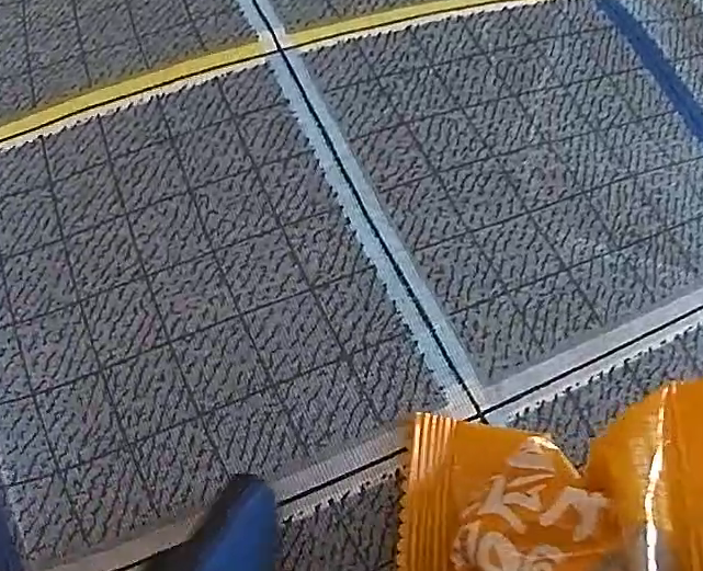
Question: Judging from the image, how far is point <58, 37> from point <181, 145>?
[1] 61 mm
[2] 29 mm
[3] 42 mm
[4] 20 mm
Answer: 1

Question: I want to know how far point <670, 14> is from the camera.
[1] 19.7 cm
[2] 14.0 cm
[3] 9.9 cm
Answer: 1

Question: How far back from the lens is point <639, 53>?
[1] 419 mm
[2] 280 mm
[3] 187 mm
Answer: 3

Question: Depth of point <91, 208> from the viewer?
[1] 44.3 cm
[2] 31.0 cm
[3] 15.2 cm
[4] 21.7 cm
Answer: 3

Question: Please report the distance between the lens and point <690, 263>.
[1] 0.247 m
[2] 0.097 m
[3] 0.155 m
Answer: 3

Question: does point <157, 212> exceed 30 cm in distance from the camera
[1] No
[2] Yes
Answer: 1

